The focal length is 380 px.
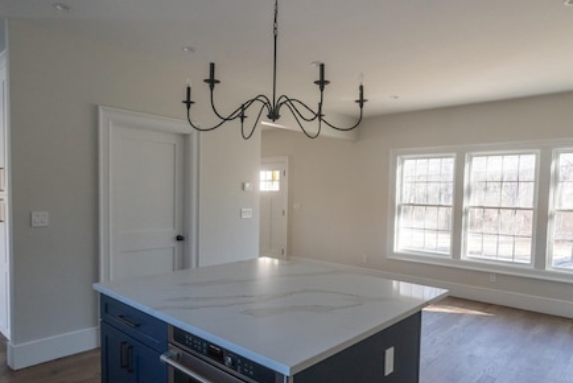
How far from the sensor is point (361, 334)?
1.40 m

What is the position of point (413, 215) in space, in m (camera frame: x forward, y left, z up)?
(5.89, -2.01, -0.39)

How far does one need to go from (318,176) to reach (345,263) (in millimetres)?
1654

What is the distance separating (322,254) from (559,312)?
12.1 ft

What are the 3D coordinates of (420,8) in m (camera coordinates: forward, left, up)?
(2.63, -0.91, 1.23)

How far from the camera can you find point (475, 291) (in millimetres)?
5105

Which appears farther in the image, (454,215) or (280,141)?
(280,141)

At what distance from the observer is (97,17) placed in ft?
9.95

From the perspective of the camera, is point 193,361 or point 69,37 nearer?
point 193,361

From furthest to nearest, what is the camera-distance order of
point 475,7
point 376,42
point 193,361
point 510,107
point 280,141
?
point 280,141, point 510,107, point 376,42, point 475,7, point 193,361

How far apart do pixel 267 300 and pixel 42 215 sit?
2366mm

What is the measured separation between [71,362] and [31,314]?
1.66 ft

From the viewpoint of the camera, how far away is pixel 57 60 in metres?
3.31

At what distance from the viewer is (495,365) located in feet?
10.3

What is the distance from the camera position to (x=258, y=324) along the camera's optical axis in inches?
58.6

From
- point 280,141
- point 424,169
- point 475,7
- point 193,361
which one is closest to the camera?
point 193,361

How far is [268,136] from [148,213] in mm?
4306

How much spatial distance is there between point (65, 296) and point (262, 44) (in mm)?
2732

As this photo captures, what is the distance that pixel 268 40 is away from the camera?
10.8ft

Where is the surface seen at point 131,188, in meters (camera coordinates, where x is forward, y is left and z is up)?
(3.80, 1.49, 0.02)

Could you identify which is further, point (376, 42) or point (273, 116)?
point (376, 42)

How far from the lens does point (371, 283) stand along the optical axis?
2161 millimetres

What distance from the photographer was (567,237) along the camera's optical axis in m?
4.47
